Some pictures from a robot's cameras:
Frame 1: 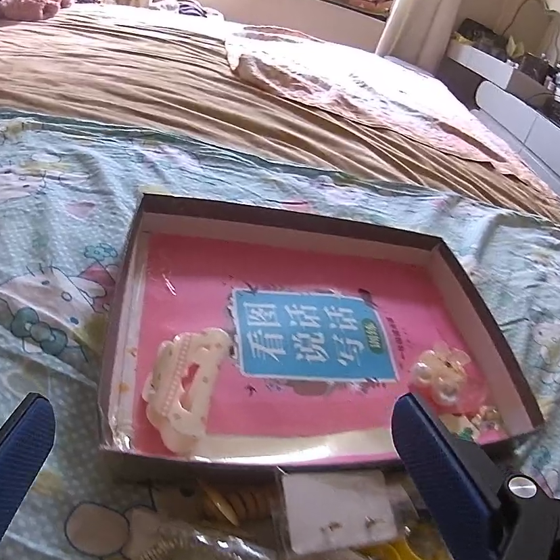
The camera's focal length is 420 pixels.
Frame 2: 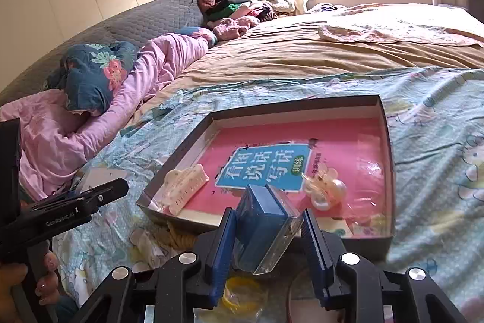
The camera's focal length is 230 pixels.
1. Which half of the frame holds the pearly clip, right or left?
right
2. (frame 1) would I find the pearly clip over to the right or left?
left
